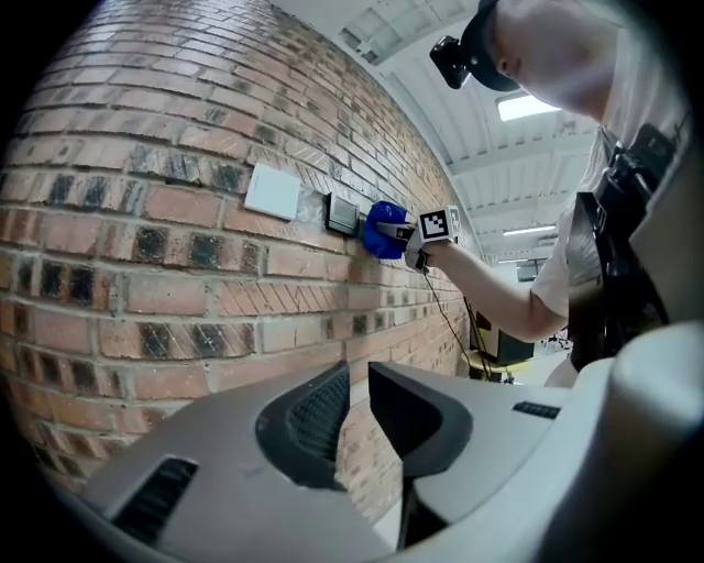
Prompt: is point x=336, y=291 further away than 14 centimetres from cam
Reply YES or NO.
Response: YES.

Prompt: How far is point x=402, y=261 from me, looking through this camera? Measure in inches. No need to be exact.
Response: 22

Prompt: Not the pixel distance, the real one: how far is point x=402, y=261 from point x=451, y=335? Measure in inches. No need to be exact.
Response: 33

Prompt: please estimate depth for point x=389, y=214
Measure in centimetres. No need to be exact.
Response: 39

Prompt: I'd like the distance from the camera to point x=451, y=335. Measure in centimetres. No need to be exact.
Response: 104

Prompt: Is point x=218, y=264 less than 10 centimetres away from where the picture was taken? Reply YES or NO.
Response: NO.

